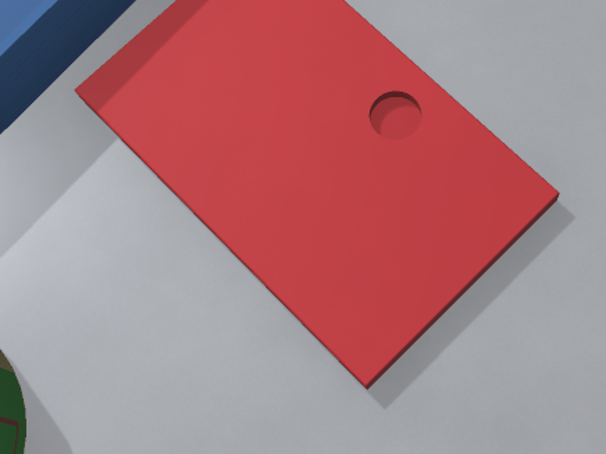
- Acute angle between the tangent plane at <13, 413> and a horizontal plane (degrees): 90
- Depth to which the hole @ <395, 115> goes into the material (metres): 0.005
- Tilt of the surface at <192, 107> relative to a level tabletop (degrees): 0
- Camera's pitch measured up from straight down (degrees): 17
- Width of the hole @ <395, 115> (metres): 0.018
